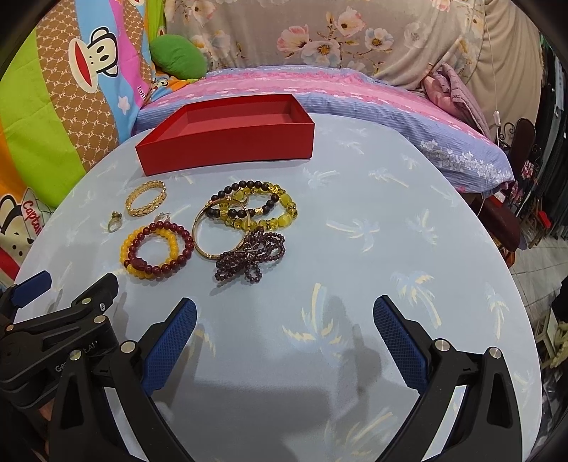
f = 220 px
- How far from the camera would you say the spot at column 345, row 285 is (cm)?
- 15.3 centimeters
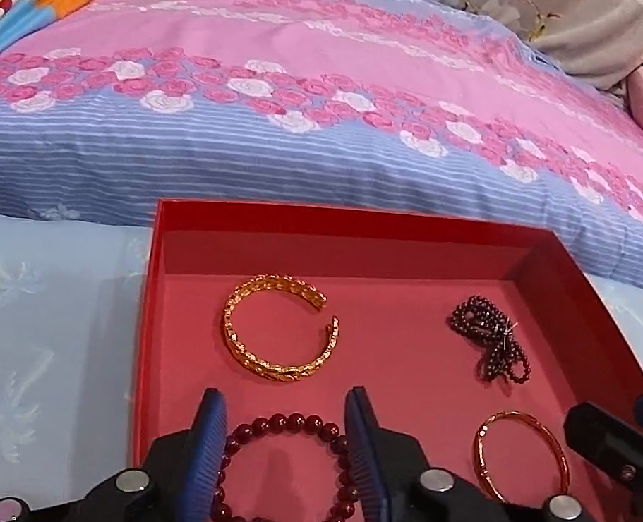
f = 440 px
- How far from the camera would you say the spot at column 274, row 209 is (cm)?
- 20.5 centimeters
